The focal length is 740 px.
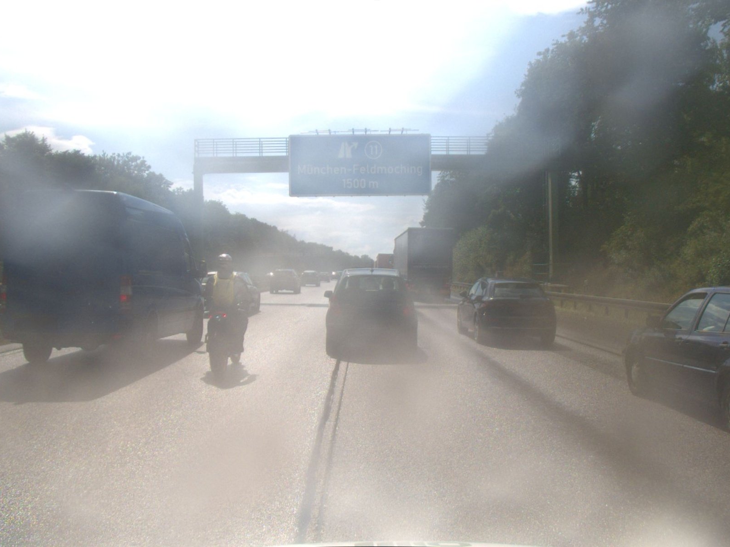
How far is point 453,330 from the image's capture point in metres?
20.1

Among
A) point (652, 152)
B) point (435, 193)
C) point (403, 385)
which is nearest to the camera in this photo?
point (403, 385)

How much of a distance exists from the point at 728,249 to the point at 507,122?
27.7 m

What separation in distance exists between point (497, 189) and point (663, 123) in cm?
1174

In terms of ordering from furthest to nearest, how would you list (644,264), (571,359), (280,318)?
(644,264)
(280,318)
(571,359)

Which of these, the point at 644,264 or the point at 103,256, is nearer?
the point at 103,256

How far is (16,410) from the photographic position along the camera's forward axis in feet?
26.1

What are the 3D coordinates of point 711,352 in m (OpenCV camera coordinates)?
(3.58, 0.77, 7.55)

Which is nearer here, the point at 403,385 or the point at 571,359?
the point at 403,385

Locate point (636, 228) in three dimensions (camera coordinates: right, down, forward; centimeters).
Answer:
(1345, -214, 3635)

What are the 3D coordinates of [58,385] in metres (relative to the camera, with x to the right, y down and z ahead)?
(-4.05, 1.41, 9.79)

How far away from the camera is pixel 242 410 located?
823 cm

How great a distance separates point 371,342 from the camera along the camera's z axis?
44.5ft

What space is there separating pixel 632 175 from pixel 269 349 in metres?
33.4

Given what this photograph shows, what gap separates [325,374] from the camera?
37.0ft

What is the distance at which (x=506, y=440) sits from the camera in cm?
686

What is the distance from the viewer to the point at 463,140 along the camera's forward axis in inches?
1674

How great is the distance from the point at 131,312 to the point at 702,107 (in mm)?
41539

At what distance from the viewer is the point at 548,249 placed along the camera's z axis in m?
42.7

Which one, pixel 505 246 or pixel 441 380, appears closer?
pixel 441 380

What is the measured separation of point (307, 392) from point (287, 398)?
1.24 feet

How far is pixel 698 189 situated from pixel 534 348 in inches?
795

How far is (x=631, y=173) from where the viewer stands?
4917cm
